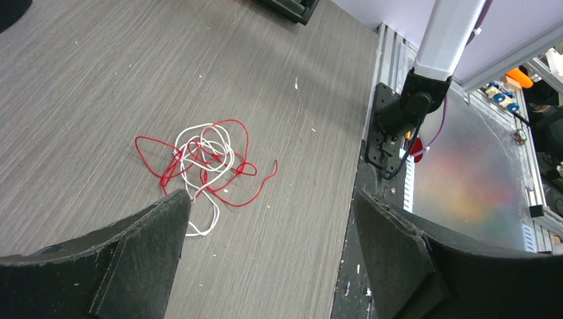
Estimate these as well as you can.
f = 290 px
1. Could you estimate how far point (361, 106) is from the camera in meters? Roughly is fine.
0.56 m
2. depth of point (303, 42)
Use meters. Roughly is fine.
0.55 m
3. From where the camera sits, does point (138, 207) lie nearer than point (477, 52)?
yep
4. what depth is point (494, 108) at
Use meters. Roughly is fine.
0.82 m
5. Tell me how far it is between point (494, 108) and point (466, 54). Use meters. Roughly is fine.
0.22 m
